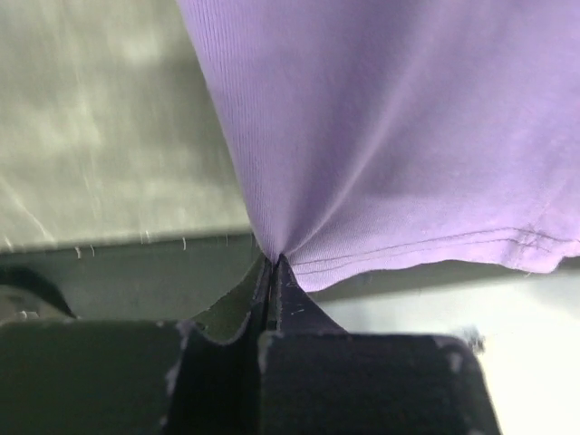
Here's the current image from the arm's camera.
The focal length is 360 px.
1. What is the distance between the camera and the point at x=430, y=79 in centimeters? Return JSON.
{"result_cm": 10.2}
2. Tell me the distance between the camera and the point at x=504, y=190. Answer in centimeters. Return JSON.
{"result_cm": 15.4}
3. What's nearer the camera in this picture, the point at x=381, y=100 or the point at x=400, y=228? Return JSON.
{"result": "point at x=381, y=100"}
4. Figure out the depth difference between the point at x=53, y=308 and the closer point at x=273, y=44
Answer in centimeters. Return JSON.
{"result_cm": 10.9}
